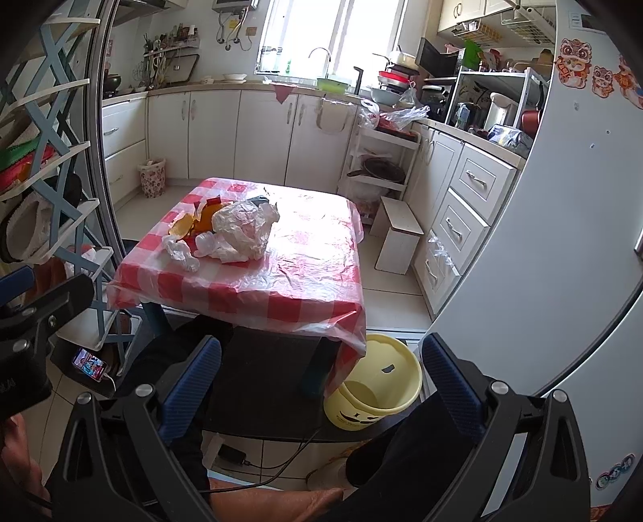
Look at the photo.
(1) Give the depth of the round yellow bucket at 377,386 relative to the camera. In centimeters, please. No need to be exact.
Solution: 68
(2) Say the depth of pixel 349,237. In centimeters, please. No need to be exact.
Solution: 62
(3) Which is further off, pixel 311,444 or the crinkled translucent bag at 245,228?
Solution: pixel 311,444
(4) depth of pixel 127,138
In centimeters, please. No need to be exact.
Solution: 110
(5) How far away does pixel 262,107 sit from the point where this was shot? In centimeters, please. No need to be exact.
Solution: 129
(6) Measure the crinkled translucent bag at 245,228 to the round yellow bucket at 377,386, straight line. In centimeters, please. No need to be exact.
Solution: 59
